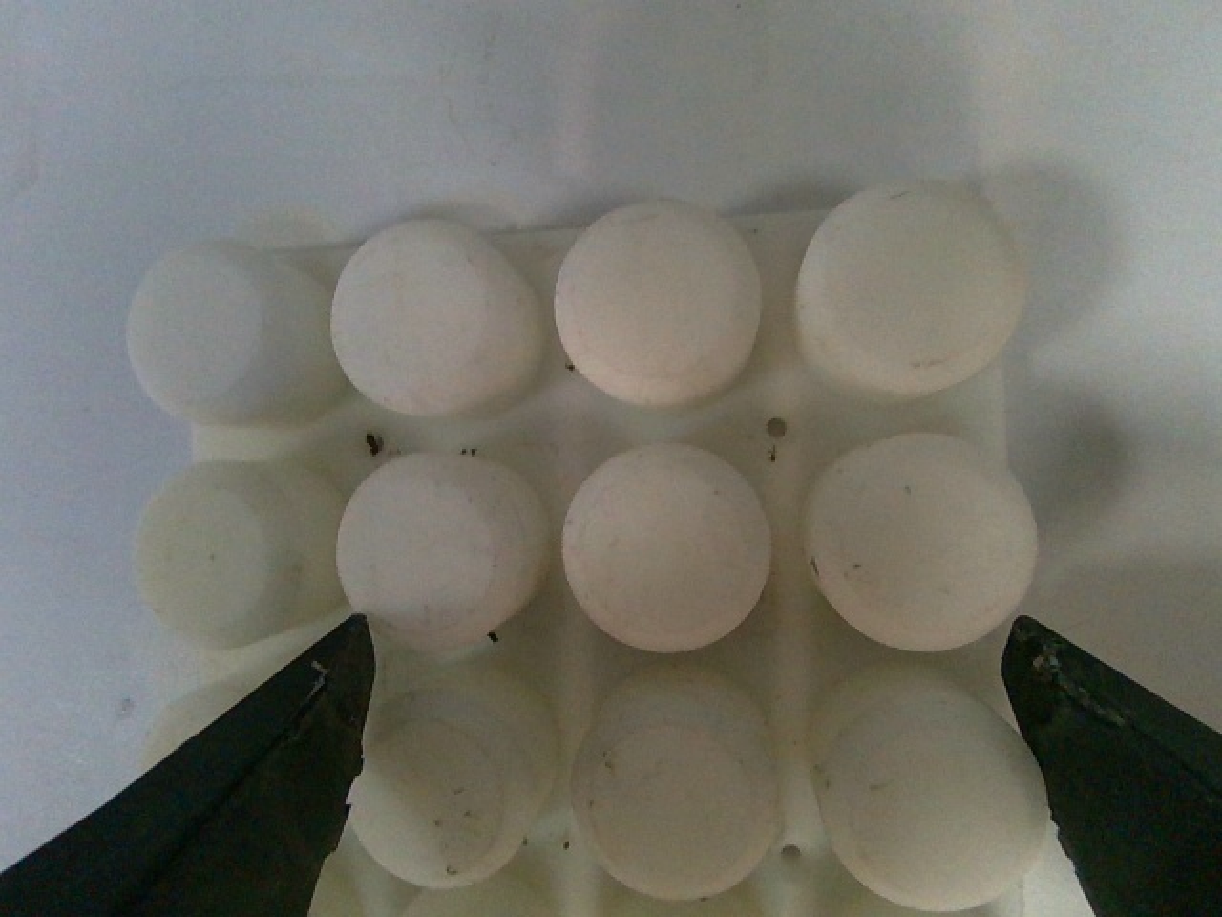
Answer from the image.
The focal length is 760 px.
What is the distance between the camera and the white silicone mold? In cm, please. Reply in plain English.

The image puts the white silicone mold at a depth of 10.6 centimetres.

